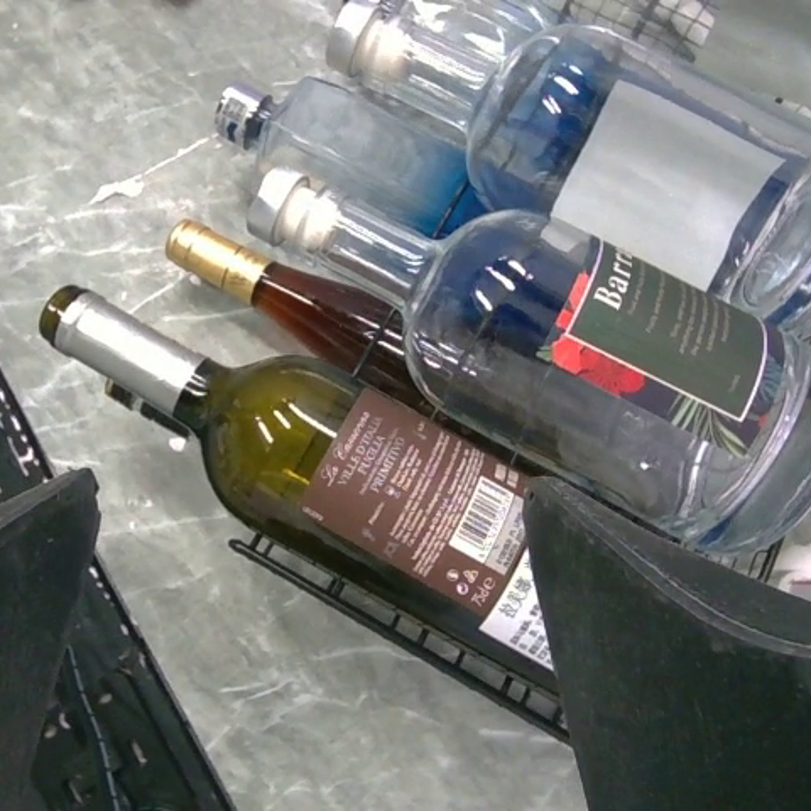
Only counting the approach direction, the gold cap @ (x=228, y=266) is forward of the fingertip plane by 25.1cm.
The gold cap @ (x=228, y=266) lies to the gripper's left.
